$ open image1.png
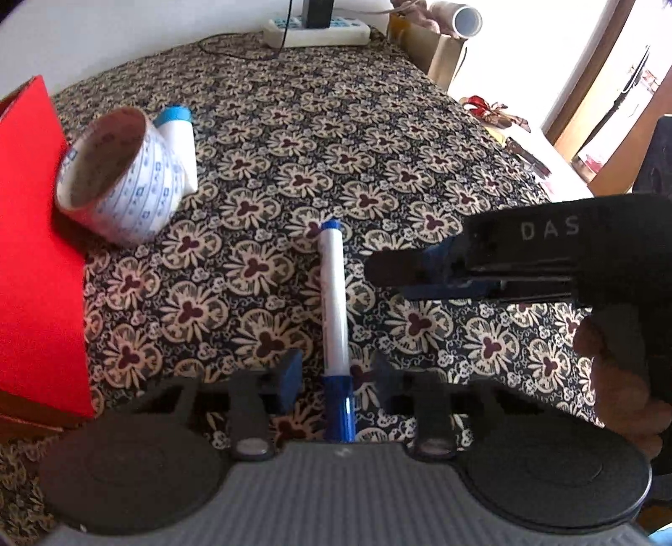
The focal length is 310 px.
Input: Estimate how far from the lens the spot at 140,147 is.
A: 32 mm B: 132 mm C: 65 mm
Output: B: 132 mm
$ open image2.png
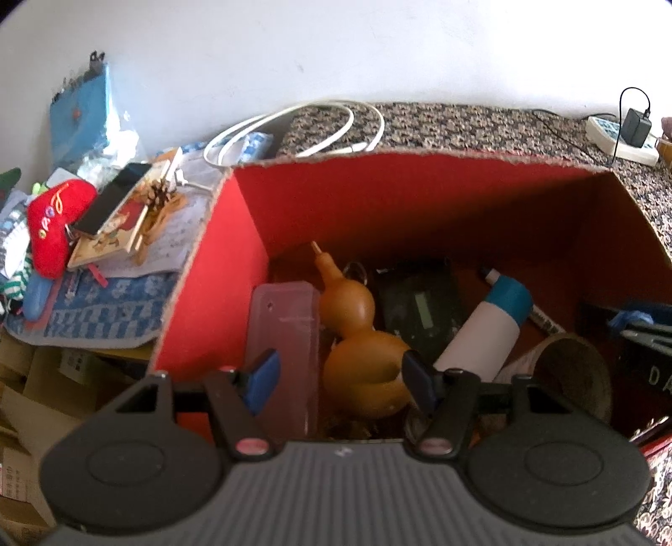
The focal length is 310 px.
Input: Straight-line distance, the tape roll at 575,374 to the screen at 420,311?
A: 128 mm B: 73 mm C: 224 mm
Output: A: 128 mm
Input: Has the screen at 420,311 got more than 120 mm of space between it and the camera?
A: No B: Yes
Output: B: Yes
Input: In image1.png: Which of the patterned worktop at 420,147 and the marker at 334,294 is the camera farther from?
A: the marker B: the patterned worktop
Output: B: the patterned worktop
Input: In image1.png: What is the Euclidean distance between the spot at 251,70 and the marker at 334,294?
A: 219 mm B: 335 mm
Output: B: 335 mm
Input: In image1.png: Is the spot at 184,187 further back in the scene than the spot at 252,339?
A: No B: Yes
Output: B: Yes
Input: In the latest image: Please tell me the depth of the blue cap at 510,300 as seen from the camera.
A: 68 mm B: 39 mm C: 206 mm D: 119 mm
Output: C: 206 mm
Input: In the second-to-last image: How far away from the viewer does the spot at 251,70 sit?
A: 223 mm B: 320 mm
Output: B: 320 mm
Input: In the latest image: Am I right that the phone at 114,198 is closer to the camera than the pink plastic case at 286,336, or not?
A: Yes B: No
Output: B: No
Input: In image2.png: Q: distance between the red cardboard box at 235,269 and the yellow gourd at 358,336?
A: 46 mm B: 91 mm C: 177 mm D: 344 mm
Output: B: 91 mm
